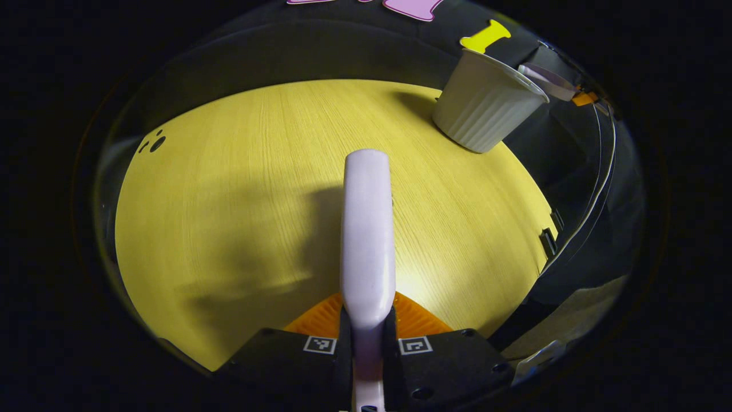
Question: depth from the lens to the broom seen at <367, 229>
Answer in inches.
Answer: I'd estimate 4.7 inches.

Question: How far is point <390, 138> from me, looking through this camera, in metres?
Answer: 0.274 metres from the camera.

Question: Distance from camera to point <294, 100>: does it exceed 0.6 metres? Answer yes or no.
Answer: no

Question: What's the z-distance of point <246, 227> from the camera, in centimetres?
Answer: It's roughly 16.5 centimetres from the lens.

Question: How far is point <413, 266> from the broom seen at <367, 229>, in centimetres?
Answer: roughly 9.8 centimetres

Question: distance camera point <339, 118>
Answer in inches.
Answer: Estimated at 10.8 inches.

